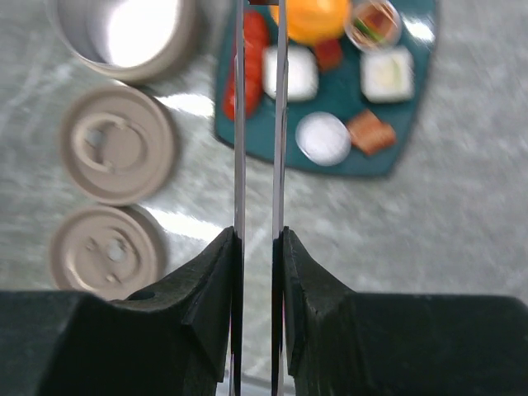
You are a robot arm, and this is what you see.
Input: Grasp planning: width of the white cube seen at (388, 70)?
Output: ~0.043 m.
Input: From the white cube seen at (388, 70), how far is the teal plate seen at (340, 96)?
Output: ~0.046 m.
